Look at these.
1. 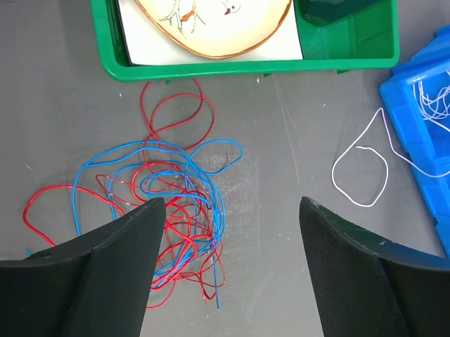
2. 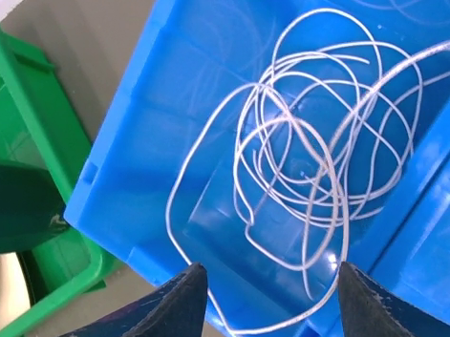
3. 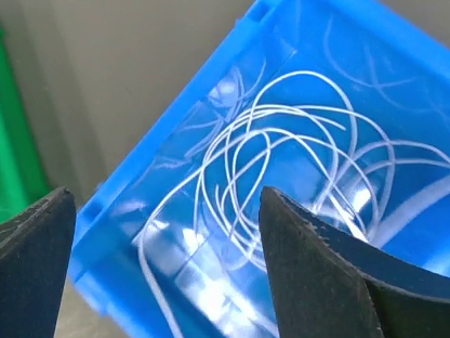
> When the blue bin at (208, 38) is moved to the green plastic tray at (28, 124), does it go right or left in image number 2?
Left.
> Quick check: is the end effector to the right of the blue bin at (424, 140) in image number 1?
No.
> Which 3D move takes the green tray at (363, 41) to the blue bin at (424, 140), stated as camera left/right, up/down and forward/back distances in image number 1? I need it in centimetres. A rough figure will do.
10 cm to the right, 14 cm down, 2 cm forward.
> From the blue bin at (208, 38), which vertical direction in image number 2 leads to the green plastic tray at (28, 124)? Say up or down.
Down.
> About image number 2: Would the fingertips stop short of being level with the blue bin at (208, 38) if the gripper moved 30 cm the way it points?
No.
